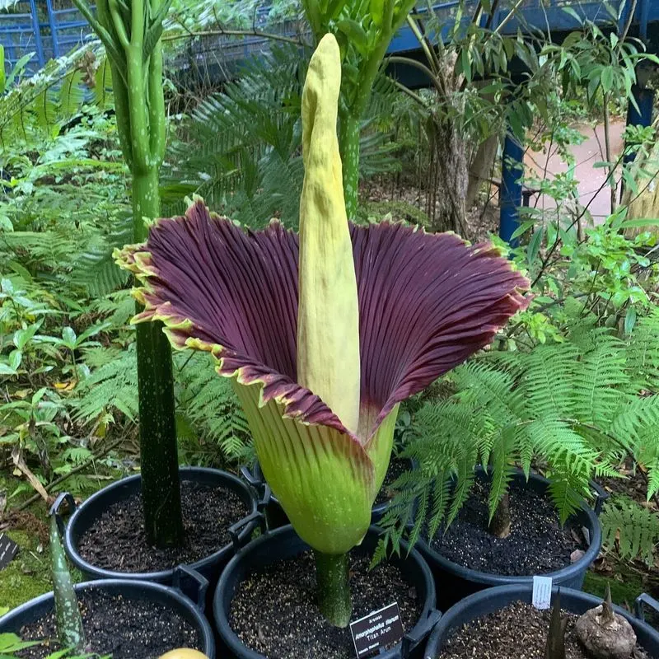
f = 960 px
**Question:** Let me know whether the corpse flower at column 323, row 332 exceeds 1.2 m in width. Write 1 for yes and 0 for no.
**Answer:** 0

**Question:** Let me know whether the speckled green stem at column 156, row 404 exceeds 0.14 m in width. Write 1 for yes and 0 for no.
**Answer:** 0

**Question:** Can u tell how long the corpse flower at column 323, row 332 is
Round it.
**Answer:** About 1.3 m.

**Question:** how far between the speckled green stem at column 156, row 404 and the corpse flower at column 323, row 332
Round it.
**Answer:** About 0.6 m.

**Question:** how far away is the corpse flower at column 323, row 332 from the camera in this shot
Round it.
**Answer:** About 2.1 m.

**Question:** longest dimension the black plastic pot at column 128, row 490
Round it.
**Answer:** About 0.6 m.

**Question:** Which object, the plant pot rim at column 155, row 573 or the speckled green stem at column 156, row 404, has the longer longest side?
**Answer:** The speckled green stem.

